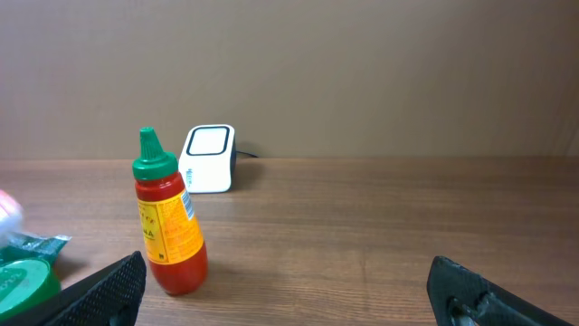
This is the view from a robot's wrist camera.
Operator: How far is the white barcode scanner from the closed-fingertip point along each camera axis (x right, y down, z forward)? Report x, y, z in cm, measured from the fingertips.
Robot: (-13.7, -4.8, 41.9)
